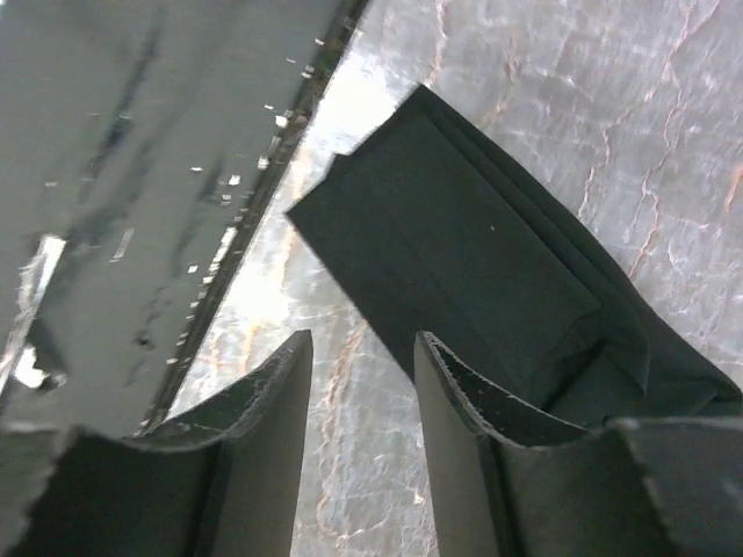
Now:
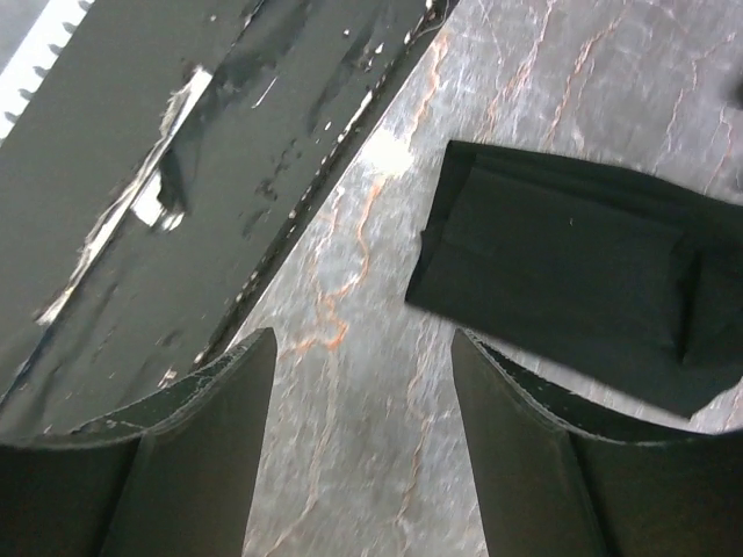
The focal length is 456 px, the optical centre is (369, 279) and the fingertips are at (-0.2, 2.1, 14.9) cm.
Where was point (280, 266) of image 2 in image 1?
[168, 410]
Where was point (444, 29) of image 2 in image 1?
[302, 145]
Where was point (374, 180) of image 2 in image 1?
[250, 316]
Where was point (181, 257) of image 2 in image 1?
[71, 414]
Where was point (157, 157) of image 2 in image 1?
[24, 329]
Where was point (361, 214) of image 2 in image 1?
[242, 350]
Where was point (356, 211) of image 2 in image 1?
[237, 349]
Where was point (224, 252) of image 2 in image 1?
[112, 405]
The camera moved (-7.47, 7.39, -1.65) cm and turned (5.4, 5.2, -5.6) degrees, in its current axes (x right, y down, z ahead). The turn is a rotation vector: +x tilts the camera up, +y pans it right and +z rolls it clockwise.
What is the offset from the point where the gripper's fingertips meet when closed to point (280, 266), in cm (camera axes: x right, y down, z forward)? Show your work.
Match in image 1: (168, 410)
Lens distortion: small
Corrected for the turn = (168, 410) rotated by (-5.4, -5.2, 5.6) degrees = (94, 441)
Disparity in x = 94 - 280 = -186 px
Pixels from centre = 94 - 369 = -275 px
Depth = (focal length · move right - pixels from centre · move ahead) / disparity = (456 · (-7.47) - (-275) · (-1.65)) / (-186) = (-3406.32 - 453.75) / (-186) = -3860.07 / (-186) = 20.8 cm
Right of the camera = (x - centre x) · depth / focal length = (280 - 369) · 20.8 / 456 = -4.1 cm
Down from the camera = (y - centre y) · depth / focal length = (266 - 279) · 20.8 / 456 = -0.6 cm
From the fingertips = (right, down, depth) - fingertips = (-4.1, -0.6, 20.8) - (-0.2, 2.1, 14.9) = (-3.9, -2.7, 5.9) cm
Between the fingers? no
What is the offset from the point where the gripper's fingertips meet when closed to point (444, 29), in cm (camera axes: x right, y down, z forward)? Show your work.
Match in image 1: (302, 145)
Lens distortion: small
Corrected for the turn = (302, 145) rotated by (-5.4, -5.2, 5.6) degrees = (273, 181)
Disparity in x = 273 - 444 = -171 px
Pixels from centre = 273 - 369 = -96 px
Depth = (focal length · move right - pixels from centre · move ahead) / disparity = (456 · (-7.47) - (-96) · (-1.65)) / (-171) = (-3406.32 - 158.4) / (-171) = -3564.72 / (-171) = 20.8 cm
Right of the camera ≈ 3.5 cm
Down from the camera ≈ -11.5 cm
From the fingertips = (right, down, depth) - fingertips = (3.5, -11.5, 20.8) - (-0.2, 2.1, 14.9) = (3.7, -13.6, 5.9) cm
Between the fingers? no
